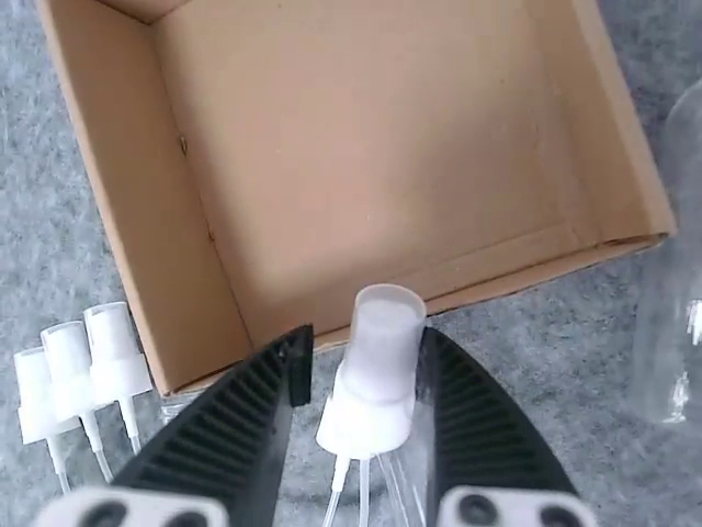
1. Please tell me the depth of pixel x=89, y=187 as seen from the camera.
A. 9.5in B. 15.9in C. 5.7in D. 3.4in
A. 9.5in
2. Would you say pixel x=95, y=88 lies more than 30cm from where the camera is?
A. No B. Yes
A. No
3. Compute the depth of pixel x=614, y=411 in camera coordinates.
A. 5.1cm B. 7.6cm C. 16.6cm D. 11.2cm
C. 16.6cm
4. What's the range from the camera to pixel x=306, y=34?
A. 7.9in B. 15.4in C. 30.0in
A. 7.9in
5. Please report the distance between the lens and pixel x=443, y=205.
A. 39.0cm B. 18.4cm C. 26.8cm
B. 18.4cm
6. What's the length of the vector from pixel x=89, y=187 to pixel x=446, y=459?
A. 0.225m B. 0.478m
A. 0.225m
